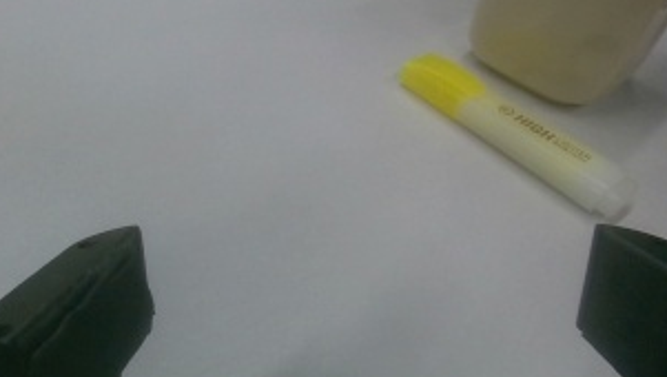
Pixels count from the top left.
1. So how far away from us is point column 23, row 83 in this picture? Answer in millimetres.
about 229 millimetres
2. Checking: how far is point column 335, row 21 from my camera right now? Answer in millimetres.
about 301 millimetres
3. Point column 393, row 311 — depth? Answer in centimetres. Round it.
about 16 centimetres
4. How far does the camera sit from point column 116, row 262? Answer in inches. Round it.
about 3 inches
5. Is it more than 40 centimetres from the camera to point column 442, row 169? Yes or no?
no
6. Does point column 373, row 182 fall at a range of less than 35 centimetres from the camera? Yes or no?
yes
